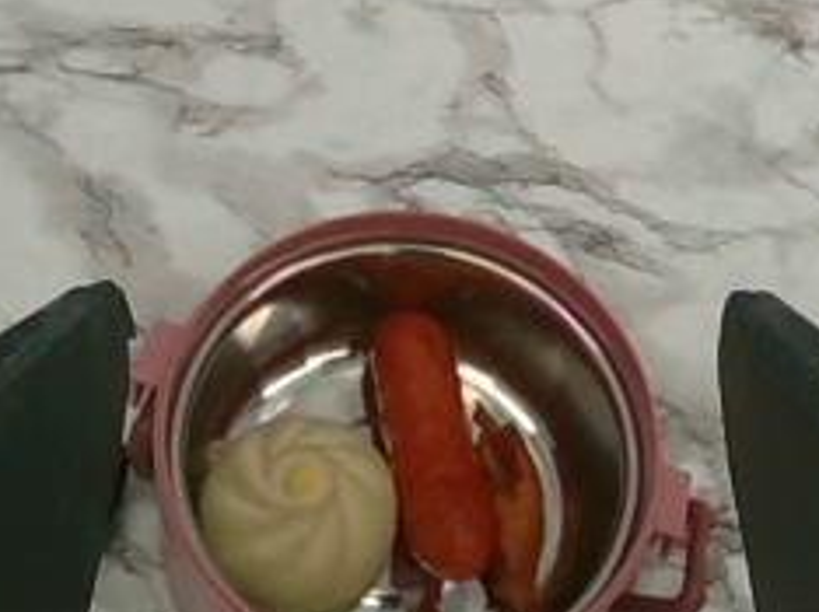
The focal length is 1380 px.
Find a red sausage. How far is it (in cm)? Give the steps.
Pixel: (414, 361)
Endpoints: (403, 312), (462, 578)
Span in pixels = sqrt((462 - 403)^2 + (578 - 312)^2) = 272 px
Actual span: about 8.7 cm
Depth = focal length * actual span / span in pixels = 1380 * 8.7 / 272 = 44.1 cm
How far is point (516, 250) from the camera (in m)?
0.43
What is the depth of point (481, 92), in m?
0.55
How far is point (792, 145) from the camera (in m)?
0.56
